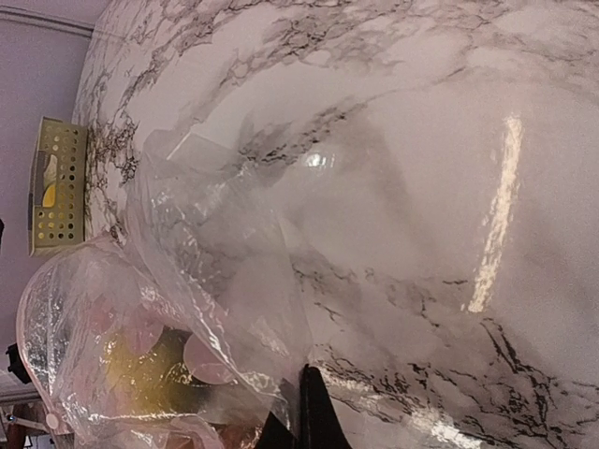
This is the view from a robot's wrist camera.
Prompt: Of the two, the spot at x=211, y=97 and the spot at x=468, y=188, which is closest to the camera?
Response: The spot at x=468, y=188, it seems.

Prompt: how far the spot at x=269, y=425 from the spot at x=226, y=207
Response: Straight line: 105 mm.

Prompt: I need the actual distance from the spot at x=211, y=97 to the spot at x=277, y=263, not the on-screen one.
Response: Best guess: 112 mm.

